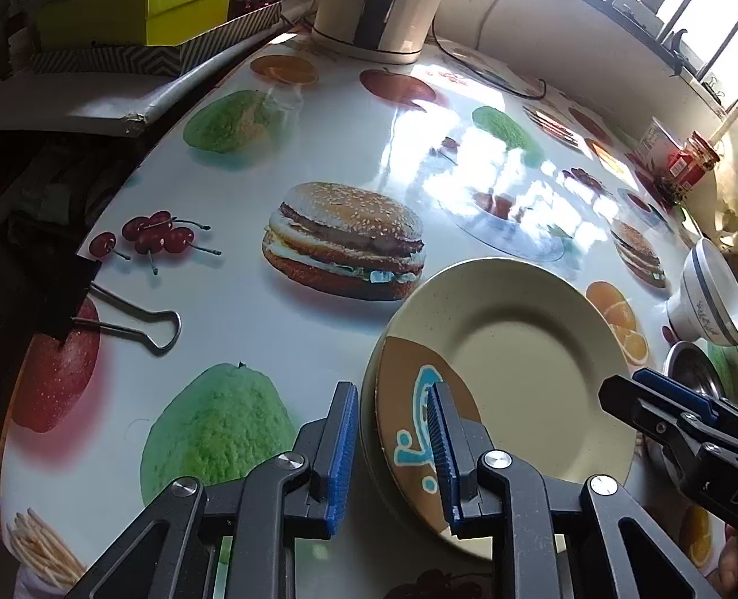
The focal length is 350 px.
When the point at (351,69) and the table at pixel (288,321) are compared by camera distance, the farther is the point at (351,69).
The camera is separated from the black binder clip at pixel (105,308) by 147 mm.
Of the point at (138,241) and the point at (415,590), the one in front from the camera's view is the point at (415,590).
